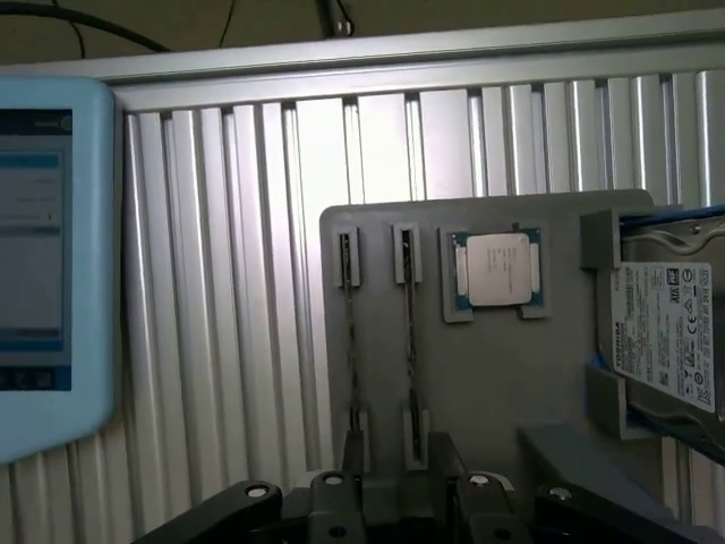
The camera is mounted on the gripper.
how far away is the light blue tablet at (44, 262) from the camera in this shot
approximately 25.9 centimeters

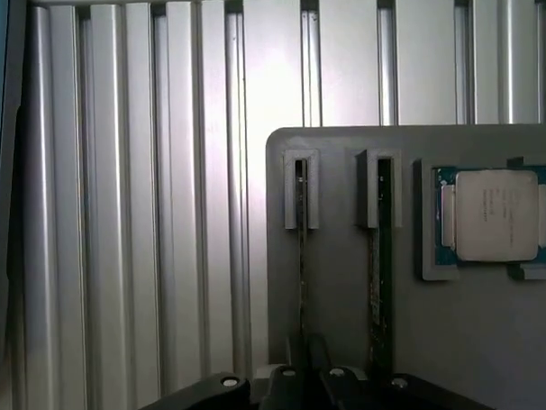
how far away is the grey holder at (341, 279) from the camera in this shot
approximately 17.6 centimeters

